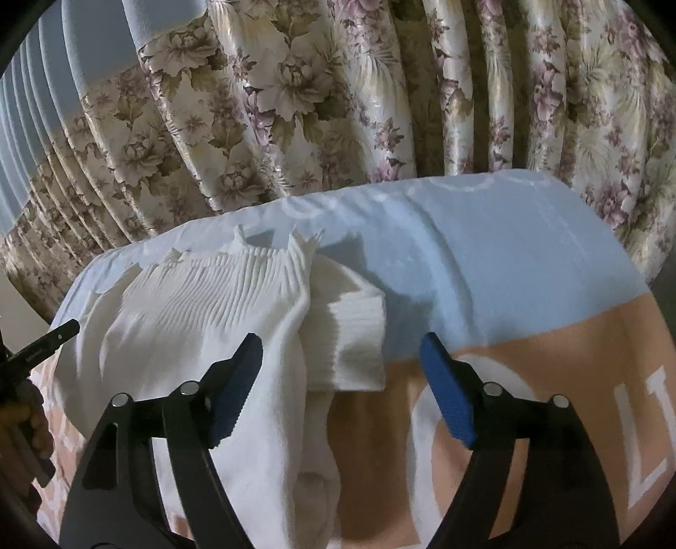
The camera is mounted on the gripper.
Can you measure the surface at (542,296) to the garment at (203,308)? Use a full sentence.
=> Going straight from the surface at (542,296) to the garment at (203,308) covers 306 mm.
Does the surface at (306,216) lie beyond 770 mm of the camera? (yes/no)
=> no
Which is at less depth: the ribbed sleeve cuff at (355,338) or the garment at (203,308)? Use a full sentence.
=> Looking at the ribbed sleeve cuff at (355,338) and the garment at (203,308), what sits nearer the lens is the ribbed sleeve cuff.
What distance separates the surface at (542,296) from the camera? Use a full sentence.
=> The surface at (542,296) appears at a camera distance of 161 mm.
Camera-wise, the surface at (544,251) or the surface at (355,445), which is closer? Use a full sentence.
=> In the comparison between the surface at (544,251) and the surface at (355,445), the closer to the camera is the surface at (355,445).
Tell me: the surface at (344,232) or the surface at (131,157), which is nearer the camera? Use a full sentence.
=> Measured from the camera, the closer of the surface at (344,232) and the surface at (131,157) is the surface at (344,232).
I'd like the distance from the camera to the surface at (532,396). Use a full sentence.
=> The range from the camera to the surface at (532,396) is 118 mm.
